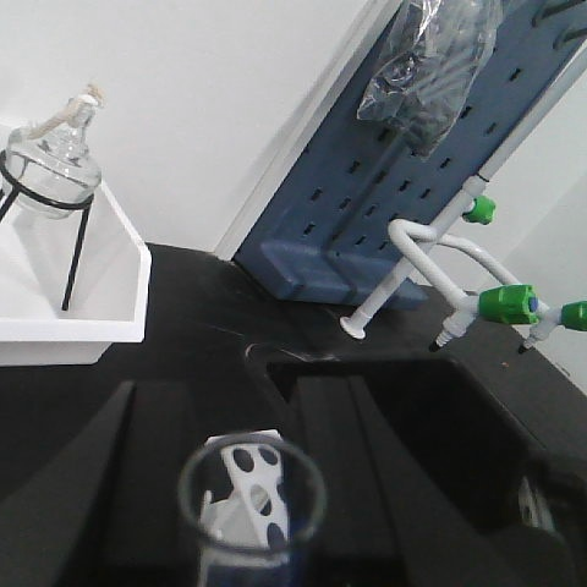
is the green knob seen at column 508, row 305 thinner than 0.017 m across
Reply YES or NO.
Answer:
NO.
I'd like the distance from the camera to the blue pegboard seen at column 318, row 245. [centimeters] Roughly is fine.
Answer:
Its depth is about 95 cm.
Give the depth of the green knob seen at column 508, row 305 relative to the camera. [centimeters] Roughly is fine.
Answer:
The green knob seen at column 508, row 305 sits about 63 cm away.
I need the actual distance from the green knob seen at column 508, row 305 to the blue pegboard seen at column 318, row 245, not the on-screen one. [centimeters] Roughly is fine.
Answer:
Estimated: 36 cm.
